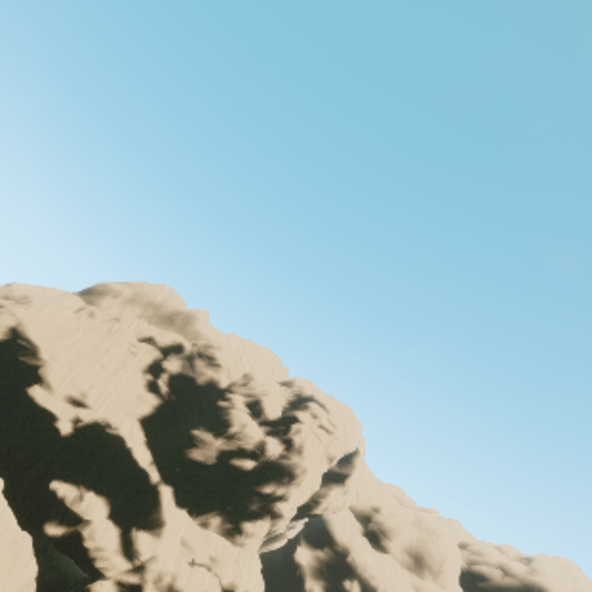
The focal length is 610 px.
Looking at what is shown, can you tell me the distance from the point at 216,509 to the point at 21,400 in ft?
63.7

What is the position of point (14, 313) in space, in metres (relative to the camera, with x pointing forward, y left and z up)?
(53.09, 26.06, -1.67)

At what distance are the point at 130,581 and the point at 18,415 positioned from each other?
56.6 feet

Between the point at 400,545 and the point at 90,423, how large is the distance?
45.4 metres

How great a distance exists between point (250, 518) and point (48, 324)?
25.5m

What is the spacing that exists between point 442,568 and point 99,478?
155 ft

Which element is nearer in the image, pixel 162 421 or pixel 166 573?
pixel 166 573

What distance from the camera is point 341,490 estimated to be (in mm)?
62781

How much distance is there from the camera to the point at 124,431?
51.8m

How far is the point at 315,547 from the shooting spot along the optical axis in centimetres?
7499

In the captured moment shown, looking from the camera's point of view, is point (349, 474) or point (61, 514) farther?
point (349, 474)

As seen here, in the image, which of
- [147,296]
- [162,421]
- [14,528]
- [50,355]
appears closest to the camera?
[14,528]

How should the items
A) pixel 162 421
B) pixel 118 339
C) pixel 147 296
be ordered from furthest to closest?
1. pixel 147 296
2. pixel 118 339
3. pixel 162 421

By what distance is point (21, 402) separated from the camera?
50.4 metres

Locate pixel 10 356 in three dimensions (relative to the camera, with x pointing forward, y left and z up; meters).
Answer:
(51.44, 25.60, -5.52)

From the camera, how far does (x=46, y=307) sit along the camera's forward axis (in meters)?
55.6

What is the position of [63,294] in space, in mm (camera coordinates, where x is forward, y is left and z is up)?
(63429, 25472, 97)

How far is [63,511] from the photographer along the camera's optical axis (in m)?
47.2

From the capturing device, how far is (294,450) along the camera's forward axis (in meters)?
55.9

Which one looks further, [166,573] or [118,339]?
[118,339]

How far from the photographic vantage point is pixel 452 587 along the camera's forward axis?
247ft

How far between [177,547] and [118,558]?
5.06m

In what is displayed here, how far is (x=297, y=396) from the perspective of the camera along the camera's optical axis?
6300 cm
